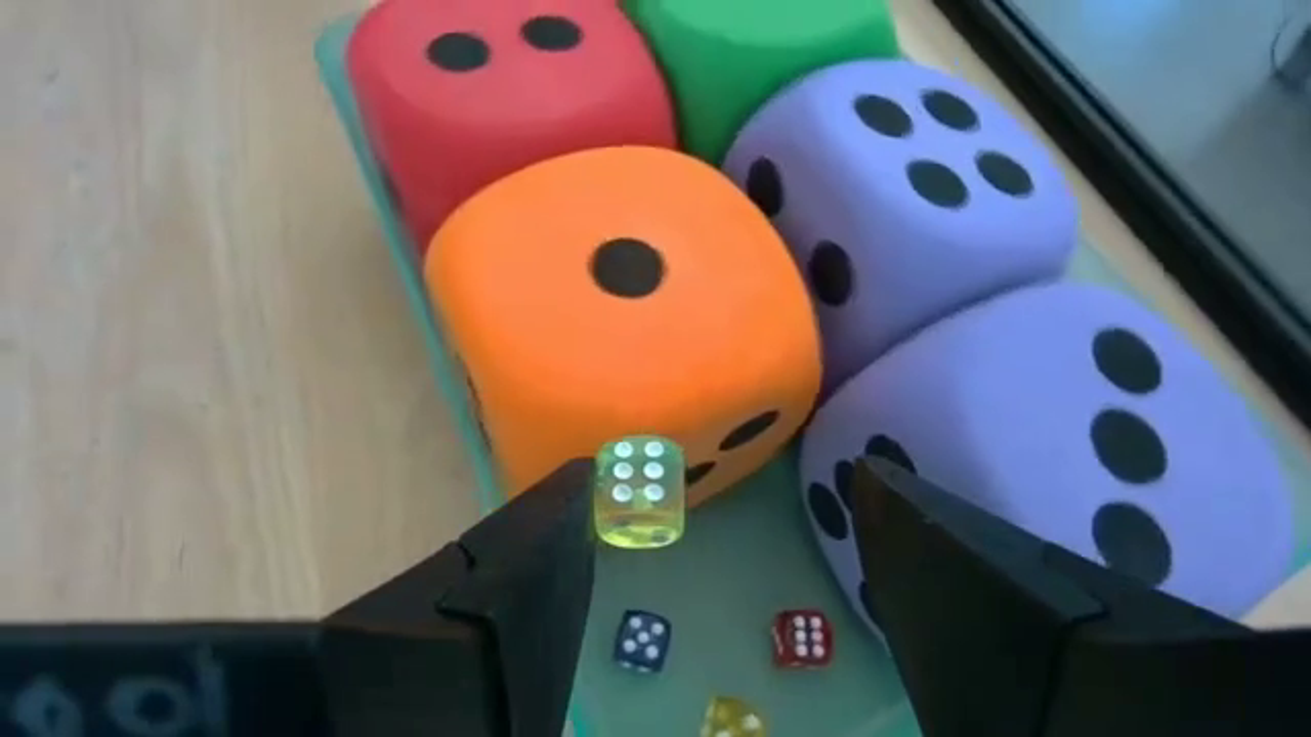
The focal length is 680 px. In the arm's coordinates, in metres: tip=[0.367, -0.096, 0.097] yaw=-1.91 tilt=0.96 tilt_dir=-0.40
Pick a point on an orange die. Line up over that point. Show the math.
Orange die: pixel (613, 308)
Going straight down, the gripper lands at: (669, 629)
Gap right in the image ~ -0.019 m
Gap up in the image ~ 0.048 m
Image right, in the arm's axes = (cos(yaw), sin(yaw)) = (cos(-1.91), sin(-1.91)) = (-0.333, -0.943)
Image up, in the arm's axes = (-sin(yaw), cos(yaw)) = (0.943, -0.333)
Move = gap right * image right + gap up * image up = -0.019 * (-0.333, -0.943) + 0.048 * (0.943, -0.333) = (0.052, 0.002) m
Goal = tip + move = (0.367, -0.096) + (0.052, 0.002) = (0.419, -0.094) m
Length of the move = sqrt(0.052**2 + 0.002**2) = 0.052 m
Already lined up (within 0.02 m)? 0.052 >= 0.02, so no
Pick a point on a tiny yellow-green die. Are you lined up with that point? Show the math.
Tiny yellow-green die: pixel (640, 494)
Going straight down, the gripper lands at: (669, 629)
Gap right in the image ~ -0.014 m
Gap up in the image ~ -0.001 m
Image right, in the arm's axes = (cos(yaw), sin(yaw)) = (cos(-1.91), sin(-1.91)) = (-0.333, -0.943)
Image up, in the arm's axes = (-sin(yaw), cos(yaw)) = (0.943, -0.333)
Move = gap right * image right + gap up * image up = -0.014 * (-0.333, -0.943) + (-0.001) * (0.943, -0.333) = (0.004, 0.014) m
Goal = tip + move = (0.367, -0.096) + (0.004, 0.014) = (0.371, -0.082) m
Length of the move = sqrt(0.004**2 + 0.014**2) = 0.015 m
Lined up (within 0.02 m)? 0.015 < 0.02, so yes
